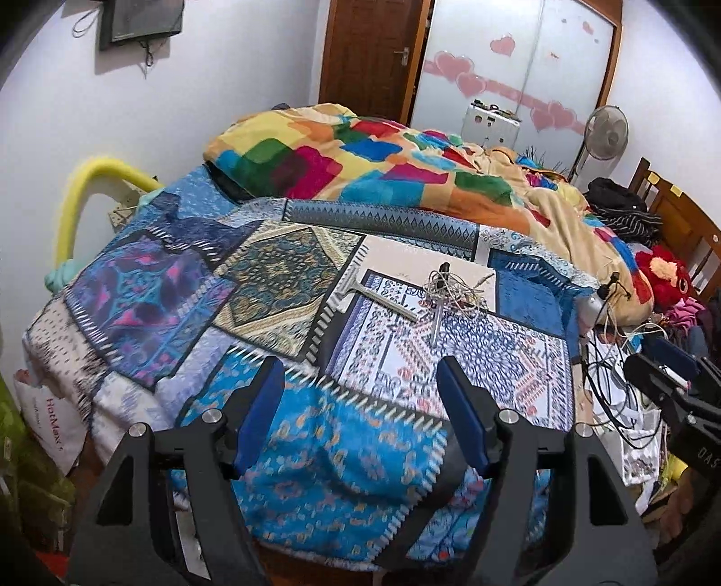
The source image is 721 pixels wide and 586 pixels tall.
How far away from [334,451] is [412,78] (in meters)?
2.123

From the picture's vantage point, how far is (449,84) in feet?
4.857

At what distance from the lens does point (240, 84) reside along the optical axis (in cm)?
123.2

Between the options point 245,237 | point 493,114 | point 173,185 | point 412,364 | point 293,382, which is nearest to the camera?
point 293,382

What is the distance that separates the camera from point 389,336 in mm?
312

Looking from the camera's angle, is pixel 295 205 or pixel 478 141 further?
pixel 478 141

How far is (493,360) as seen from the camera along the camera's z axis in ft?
0.988

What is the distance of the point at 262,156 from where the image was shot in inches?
22.30

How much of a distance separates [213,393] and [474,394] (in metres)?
0.249

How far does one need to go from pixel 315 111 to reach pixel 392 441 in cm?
100.7

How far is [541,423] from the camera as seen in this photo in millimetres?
244

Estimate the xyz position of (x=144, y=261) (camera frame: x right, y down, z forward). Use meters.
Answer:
(-0.313, -0.043, 0.309)

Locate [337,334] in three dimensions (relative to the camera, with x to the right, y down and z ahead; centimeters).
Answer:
(-2.6, 4.8, 30.5)

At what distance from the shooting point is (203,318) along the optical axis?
0.299 m

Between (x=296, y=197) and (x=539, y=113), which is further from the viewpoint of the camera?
(x=539, y=113)

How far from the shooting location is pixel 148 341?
0.818 ft

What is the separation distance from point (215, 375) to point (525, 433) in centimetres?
27.8

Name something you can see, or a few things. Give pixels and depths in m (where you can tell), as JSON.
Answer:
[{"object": "white bag", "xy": [49, 414]}, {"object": "yellow foam tube", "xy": [76, 186]}, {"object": "short metal rod", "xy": [436, 322], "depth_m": 0.332}, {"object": "fan", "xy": [606, 133]}, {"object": "blue patchwork bedcover", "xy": [158, 298], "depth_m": 0.272}, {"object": "colourful duvet", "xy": [383, 167], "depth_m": 0.612}]
